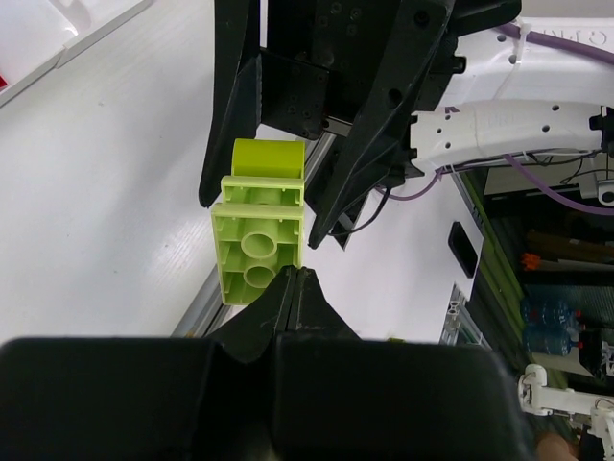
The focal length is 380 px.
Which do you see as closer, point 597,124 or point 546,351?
point 597,124

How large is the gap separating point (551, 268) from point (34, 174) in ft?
15.68

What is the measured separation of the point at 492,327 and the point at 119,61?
3.82 m

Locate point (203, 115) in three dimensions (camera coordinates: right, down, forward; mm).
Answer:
(-121, -138, 439)

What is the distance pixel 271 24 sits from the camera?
0.682 ft

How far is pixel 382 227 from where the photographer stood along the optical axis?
685mm

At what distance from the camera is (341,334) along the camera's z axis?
8.1cm

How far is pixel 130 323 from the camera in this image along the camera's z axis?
36.6 cm

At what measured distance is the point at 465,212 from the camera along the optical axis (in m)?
0.97

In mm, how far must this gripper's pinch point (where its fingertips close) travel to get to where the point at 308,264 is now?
393

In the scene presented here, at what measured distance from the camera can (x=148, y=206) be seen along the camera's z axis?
38.6cm

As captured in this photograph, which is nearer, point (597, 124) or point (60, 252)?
point (60, 252)

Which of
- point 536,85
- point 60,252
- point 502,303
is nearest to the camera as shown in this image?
point 536,85

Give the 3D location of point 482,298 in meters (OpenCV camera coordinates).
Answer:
(1.566, 0.574, 3.354)

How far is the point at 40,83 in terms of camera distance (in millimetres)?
324

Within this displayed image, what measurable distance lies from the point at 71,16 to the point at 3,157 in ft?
0.48

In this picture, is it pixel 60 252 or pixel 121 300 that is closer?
pixel 60 252

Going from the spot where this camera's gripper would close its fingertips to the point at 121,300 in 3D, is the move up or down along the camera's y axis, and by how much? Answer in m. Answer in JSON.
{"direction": "down", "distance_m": 0.047}

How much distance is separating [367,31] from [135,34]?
310 mm

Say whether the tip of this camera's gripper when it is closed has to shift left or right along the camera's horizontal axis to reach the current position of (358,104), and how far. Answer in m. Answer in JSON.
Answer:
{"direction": "right", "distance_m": 0.036}

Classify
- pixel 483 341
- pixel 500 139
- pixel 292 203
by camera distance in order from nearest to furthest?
pixel 292 203 < pixel 500 139 < pixel 483 341

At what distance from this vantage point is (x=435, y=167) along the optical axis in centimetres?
47.4

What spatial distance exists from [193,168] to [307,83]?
0.819 ft

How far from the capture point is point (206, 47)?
1.469ft

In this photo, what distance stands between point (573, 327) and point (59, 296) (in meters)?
4.93

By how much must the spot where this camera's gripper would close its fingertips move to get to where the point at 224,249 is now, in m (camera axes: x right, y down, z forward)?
(-0.027, -0.011, -0.001)

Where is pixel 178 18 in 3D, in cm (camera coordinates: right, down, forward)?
(-14.6, -24.4, 42.4)
